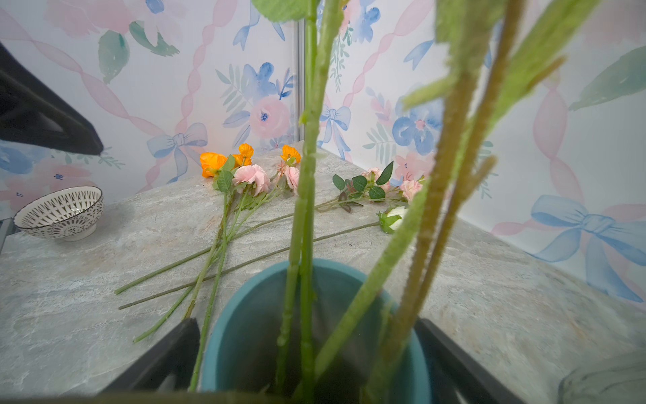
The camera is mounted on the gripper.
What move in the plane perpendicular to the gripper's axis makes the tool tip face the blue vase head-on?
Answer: I'd say 2.5 cm left and 0.6 cm down.
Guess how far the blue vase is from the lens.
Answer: I'd say 9.3 cm.
